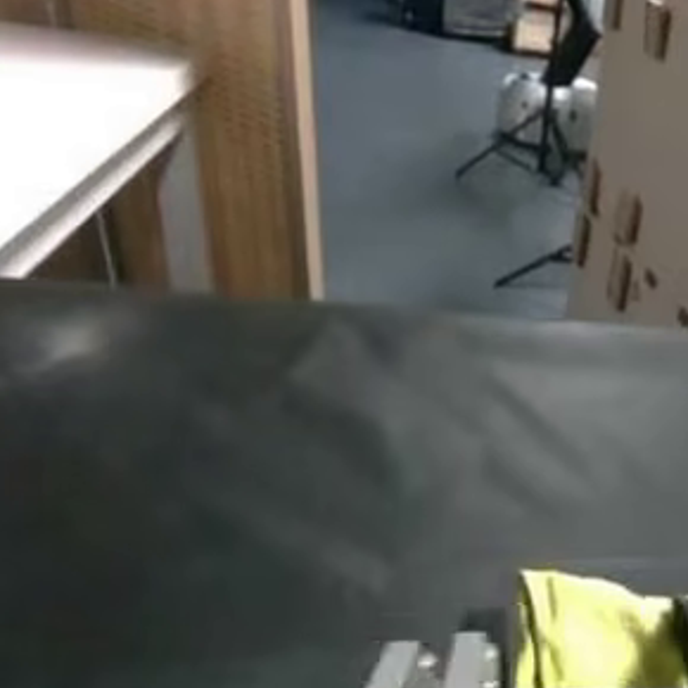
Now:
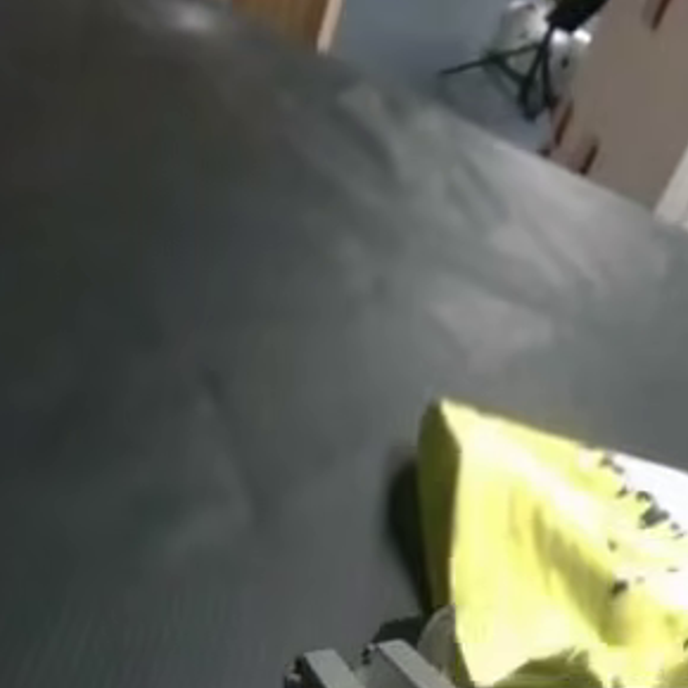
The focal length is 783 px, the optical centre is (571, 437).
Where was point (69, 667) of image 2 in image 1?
out of view
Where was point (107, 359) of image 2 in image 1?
out of view
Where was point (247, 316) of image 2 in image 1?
out of view
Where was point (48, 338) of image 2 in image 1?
out of view
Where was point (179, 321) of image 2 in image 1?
out of view
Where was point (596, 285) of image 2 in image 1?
out of view
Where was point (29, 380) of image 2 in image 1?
out of view
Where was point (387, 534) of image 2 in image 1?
out of view
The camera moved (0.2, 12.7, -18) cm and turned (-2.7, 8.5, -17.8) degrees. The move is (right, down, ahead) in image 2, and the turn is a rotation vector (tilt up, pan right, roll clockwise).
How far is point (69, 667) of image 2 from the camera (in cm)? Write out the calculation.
Same point in image 1: out of view, so can't triangulate
Estimated depth ≈ 18.2 cm
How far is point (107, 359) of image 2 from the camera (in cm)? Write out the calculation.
Same point in image 1: out of view, so can't triangulate
Estimated depth ≈ 25.1 cm
